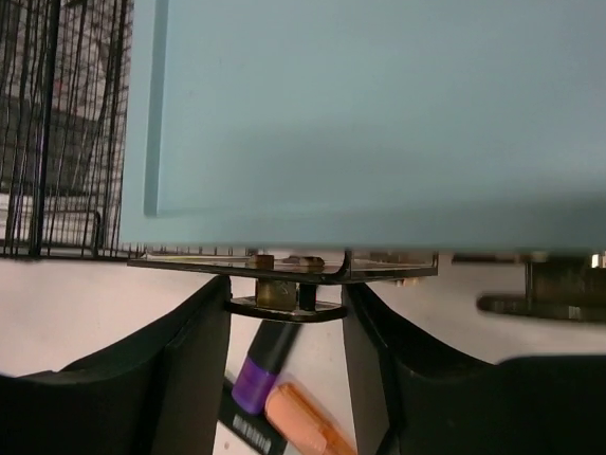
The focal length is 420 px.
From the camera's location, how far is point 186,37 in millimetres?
123

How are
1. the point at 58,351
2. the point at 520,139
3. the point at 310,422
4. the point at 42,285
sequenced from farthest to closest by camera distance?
the point at 42,285, the point at 58,351, the point at 310,422, the point at 520,139

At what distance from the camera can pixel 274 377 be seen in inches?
10.51

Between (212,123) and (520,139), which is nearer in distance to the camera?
(520,139)

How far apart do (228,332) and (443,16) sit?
76 mm

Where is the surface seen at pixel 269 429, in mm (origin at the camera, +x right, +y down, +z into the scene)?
(-22, 129, 266)

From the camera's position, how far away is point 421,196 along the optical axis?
0.074 meters

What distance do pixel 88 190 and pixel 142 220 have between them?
0.366 meters

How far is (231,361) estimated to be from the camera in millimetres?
94

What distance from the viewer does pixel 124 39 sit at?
1.352 ft

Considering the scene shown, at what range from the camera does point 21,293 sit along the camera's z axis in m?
0.547

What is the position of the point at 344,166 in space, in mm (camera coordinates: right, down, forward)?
(8, -12, 85)

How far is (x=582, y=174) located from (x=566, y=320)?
0.037 m

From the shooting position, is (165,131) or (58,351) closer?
(165,131)

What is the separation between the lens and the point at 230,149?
10.7 cm

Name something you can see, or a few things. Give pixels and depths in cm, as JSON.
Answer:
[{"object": "small black drawer handle", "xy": [285, 308], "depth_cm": 12.3}, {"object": "teal box", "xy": [386, 98], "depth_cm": 8.1}]

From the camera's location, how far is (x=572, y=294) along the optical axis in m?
0.084

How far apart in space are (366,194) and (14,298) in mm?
636
